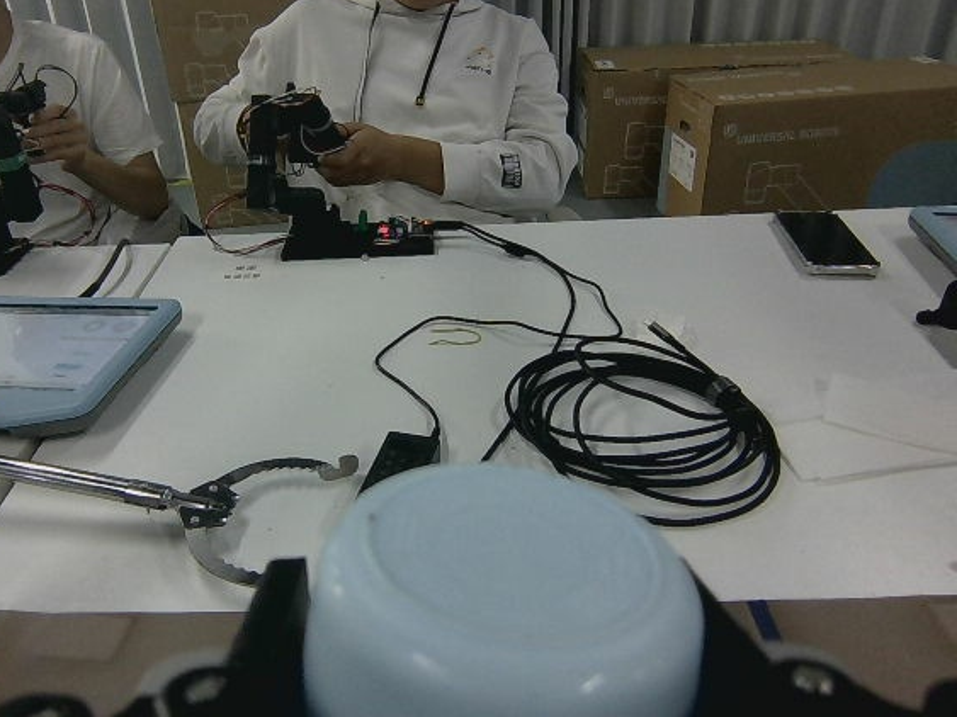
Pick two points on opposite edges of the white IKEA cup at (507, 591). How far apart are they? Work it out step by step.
Real size ≈ 5.9 cm
Edge pixels: (313, 591), (696, 591)
Size in pixels = 696 - 313 = 383 px
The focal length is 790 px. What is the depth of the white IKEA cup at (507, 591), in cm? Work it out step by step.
Distance = focal length × real size / size in pixels = 790 × 5.9 / 383 = 12.2 cm
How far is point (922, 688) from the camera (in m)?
0.387
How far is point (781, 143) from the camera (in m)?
2.415
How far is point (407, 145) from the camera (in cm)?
119.7
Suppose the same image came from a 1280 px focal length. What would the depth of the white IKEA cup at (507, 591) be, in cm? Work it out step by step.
Distance = focal length × real size / size in pixels = 1280 × 5.9 / 383 = 19.7 cm
